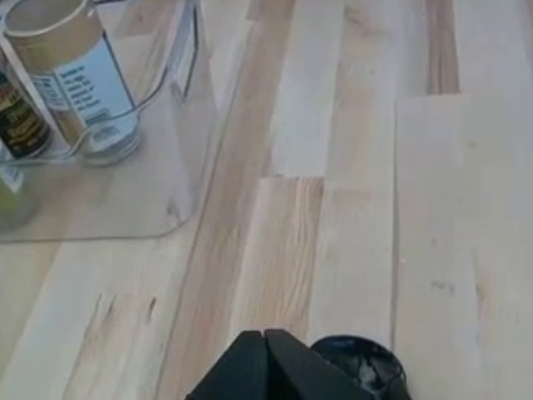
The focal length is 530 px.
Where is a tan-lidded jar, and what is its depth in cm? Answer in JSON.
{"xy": [55, 28], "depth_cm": 31.7}
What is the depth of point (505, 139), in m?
0.340
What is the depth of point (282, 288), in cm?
31.0
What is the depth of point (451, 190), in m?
0.326
